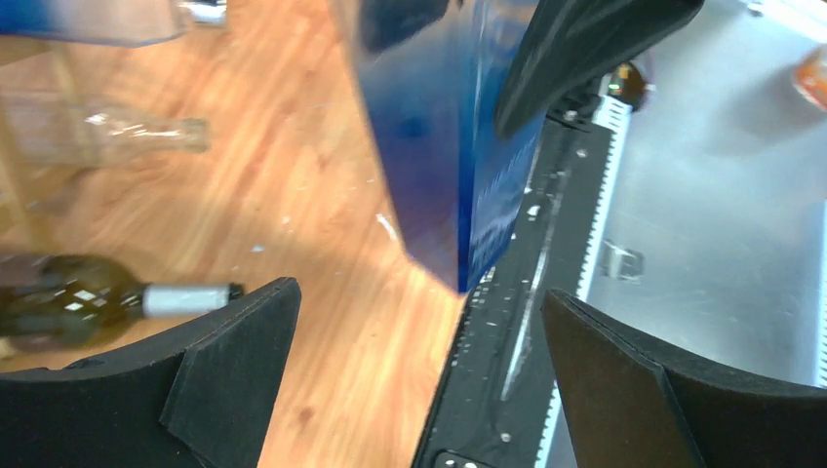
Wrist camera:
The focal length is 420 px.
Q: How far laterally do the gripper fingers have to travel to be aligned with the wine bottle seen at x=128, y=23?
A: 220 millimeters to the left
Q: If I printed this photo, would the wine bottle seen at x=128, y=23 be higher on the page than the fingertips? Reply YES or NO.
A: YES
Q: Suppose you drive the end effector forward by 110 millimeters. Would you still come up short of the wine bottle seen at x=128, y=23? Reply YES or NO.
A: YES
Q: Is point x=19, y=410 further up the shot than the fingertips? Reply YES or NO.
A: NO
